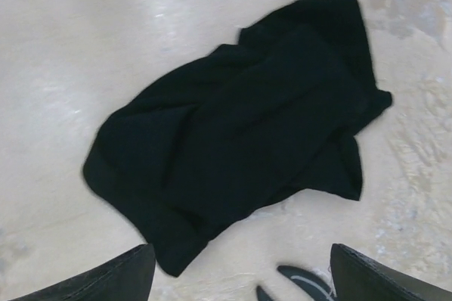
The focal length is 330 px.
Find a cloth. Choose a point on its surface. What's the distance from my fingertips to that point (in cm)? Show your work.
Where the fingertips would meet: at (241, 250), depth ≈ 14.6 cm
Cloth: at (230, 136), depth ≈ 22.6 cm
Forward = object depth - fingertip depth = 22.6 - 14.6 = 8.0 cm
Right of the fingertips ≈ -0.9 cm
Down from the fingertips ≈ -5.8 cm
Distance = sqrt(forward^2 + right^2 + down^2) = sqrt(8.0^2 + (-0.9)^2 + (-5.8)^2) = 9.9 cm
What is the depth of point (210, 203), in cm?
22.9
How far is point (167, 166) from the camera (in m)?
0.223
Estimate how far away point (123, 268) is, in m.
0.107
